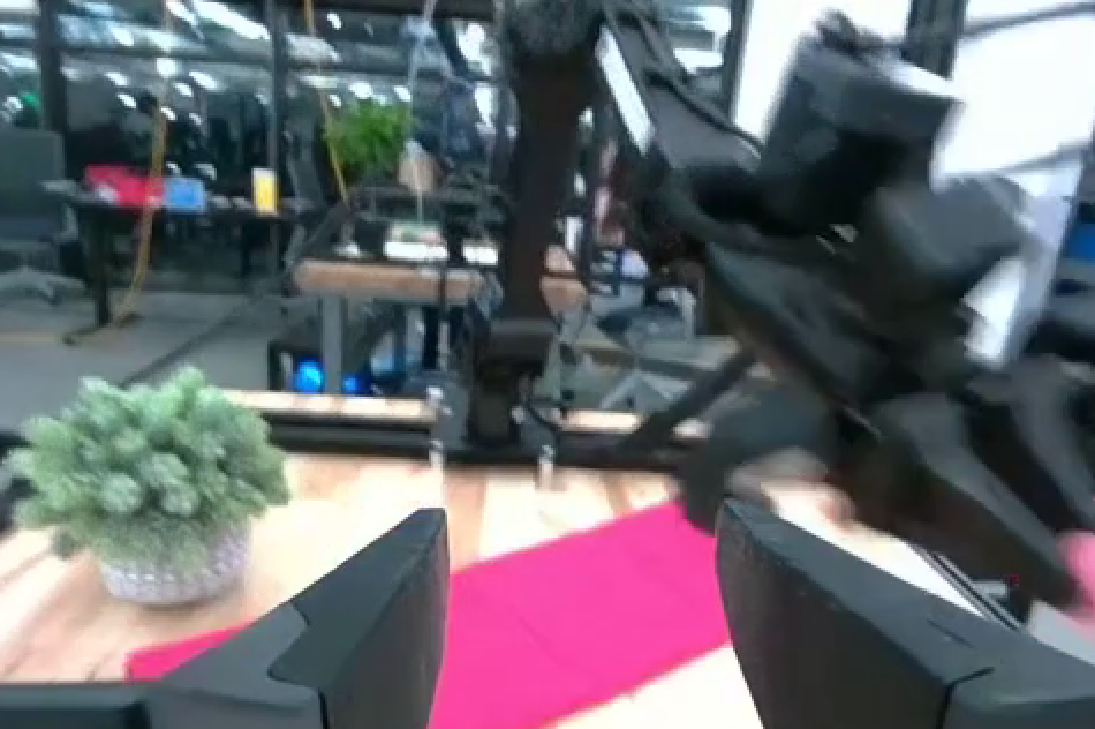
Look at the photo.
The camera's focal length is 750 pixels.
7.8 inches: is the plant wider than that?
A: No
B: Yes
A: No
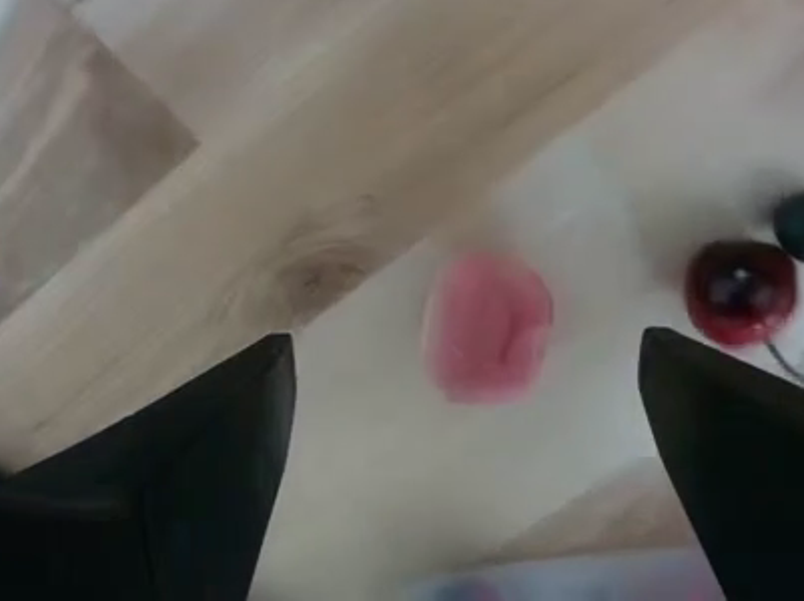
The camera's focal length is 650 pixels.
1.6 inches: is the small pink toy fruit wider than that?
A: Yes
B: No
B: No
